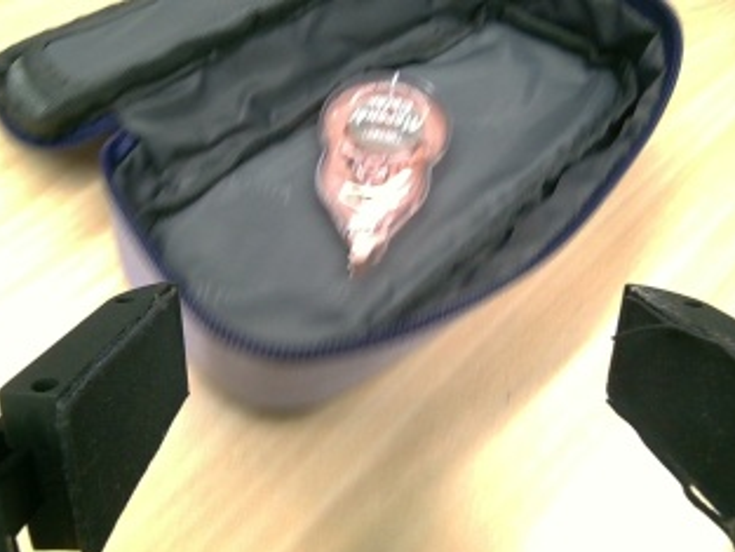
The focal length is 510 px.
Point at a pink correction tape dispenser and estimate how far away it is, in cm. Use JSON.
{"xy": [383, 123], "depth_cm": 19.5}
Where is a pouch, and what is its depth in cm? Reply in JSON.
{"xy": [200, 78], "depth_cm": 19.1}
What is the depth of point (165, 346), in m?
0.089
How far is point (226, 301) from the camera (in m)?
0.171
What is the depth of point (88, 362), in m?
0.069
